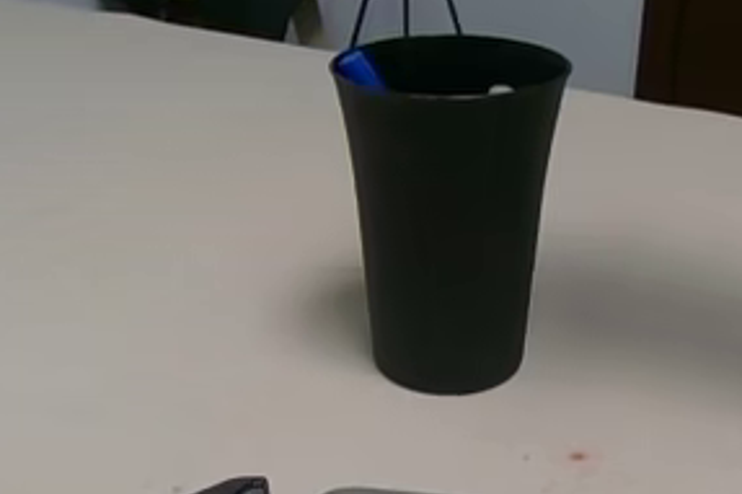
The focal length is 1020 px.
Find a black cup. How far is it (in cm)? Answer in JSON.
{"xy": [448, 148], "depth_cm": 32.1}
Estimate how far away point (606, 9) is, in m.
2.245
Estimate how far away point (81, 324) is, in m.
0.426
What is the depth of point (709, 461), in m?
0.344
